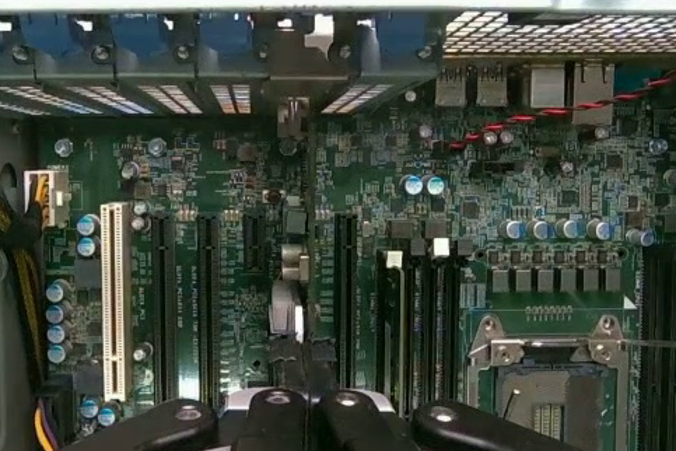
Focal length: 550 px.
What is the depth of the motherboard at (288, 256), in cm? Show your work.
Real size ≈ 27.5 cm
Edges: (44, 243), (642, 276)
Apparent size = √((642 − 44)² + (276 − 243)²) = 599 px
Depth = focal length × real size ÷ apparent size = 550 × 27.5 ÷ 599 = 25.3 cm
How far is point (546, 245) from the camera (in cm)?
25.1
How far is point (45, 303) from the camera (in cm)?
24.5
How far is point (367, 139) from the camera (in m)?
0.248
